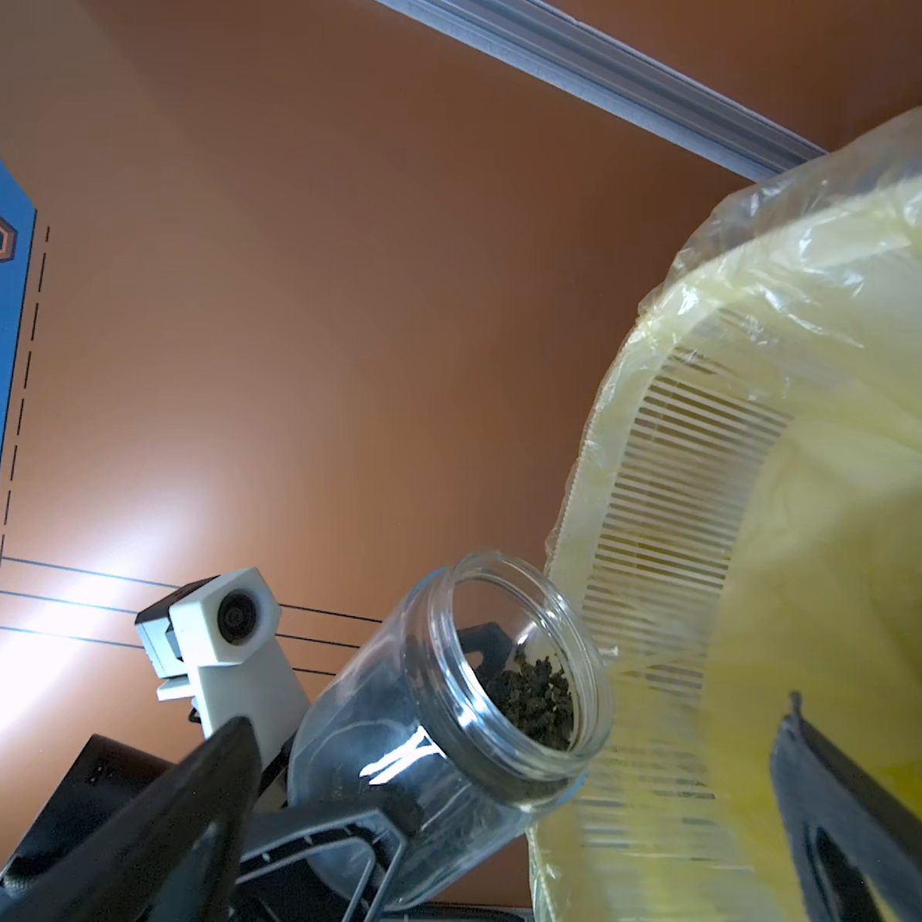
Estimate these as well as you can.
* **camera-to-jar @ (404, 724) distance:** 15.7 centimetres
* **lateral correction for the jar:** Left by 3.4 centimetres
